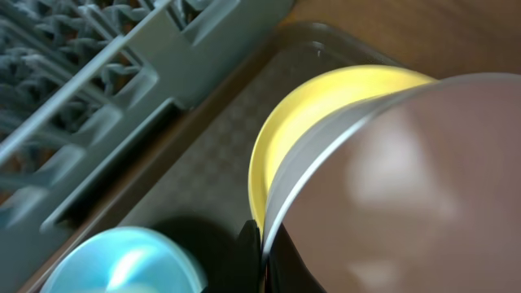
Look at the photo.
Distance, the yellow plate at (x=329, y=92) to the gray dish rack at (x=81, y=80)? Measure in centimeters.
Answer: about 18.3 cm
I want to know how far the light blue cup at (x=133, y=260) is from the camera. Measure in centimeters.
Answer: about 21.4 cm
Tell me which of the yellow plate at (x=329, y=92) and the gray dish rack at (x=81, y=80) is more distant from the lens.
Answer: the yellow plate
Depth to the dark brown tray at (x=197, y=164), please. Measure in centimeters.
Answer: about 23.8 cm
